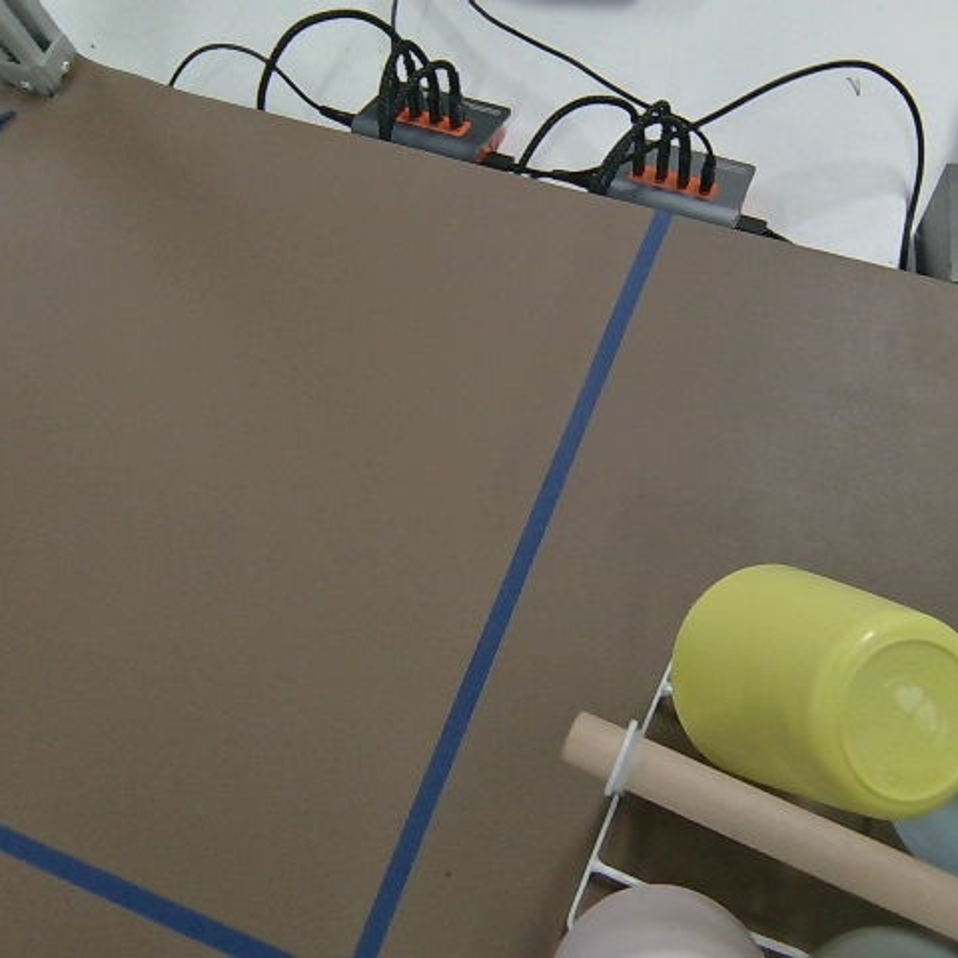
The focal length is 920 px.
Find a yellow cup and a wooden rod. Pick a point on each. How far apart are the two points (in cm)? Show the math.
Yellow cup: at (829, 689), depth ≈ 24.4 cm
Wooden rod: at (809, 849), depth ≈ 22.2 cm
Difference across the image ≈ 3.5 cm
Depth difference = 24.4 - 22.2 = 2.2 cm
Distance = √(difference across the image² + depth difference²) = √(3.5² + 2.2²) = 4.1 cm
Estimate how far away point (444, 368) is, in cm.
47.2
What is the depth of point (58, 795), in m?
0.415
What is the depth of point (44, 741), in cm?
42.3
